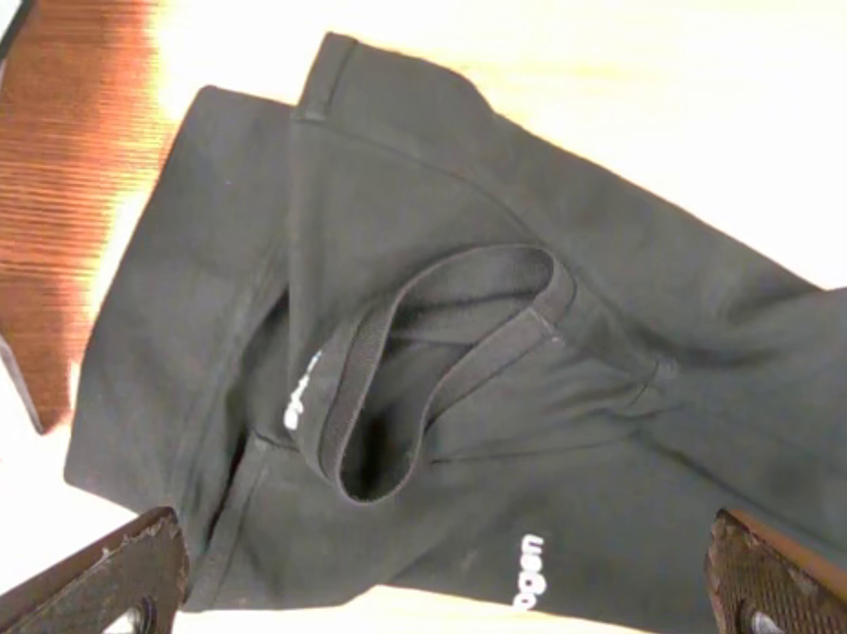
* **the neckline near [434, 356] horizontal offset from tool tip:** Left: 0.7 cm.
* **remaining TCP advance to the neckline near [434, 356]:** 15.2 cm.
